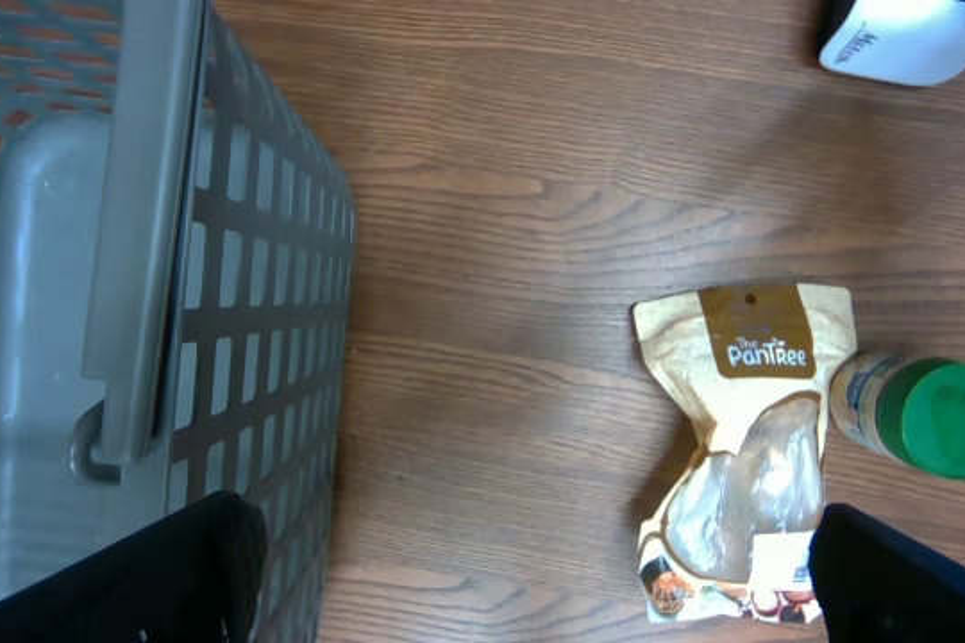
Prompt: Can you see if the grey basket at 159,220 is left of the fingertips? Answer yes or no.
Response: Yes.

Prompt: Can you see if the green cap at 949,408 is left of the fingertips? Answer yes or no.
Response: No.

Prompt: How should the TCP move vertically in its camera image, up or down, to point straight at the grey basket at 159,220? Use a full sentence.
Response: In the wrist camera frame, the gripper points at the grey basket at 159,220 by going up.

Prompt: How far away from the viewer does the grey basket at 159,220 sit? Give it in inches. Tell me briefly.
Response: The depth of the grey basket at 159,220 is 5.5 inches.

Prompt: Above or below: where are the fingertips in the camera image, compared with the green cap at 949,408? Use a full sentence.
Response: In the camera image, the fingertips are below the green cap at 949,408.

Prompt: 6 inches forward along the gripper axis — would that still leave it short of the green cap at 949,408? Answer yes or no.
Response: Yes.

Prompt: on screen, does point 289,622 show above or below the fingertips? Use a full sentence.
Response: Point 289,622 appears below the fingertips in the frame.

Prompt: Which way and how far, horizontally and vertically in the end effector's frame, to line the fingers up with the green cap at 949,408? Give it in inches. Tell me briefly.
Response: Move the gripper 9.2 inches right and 4.4 inches down.

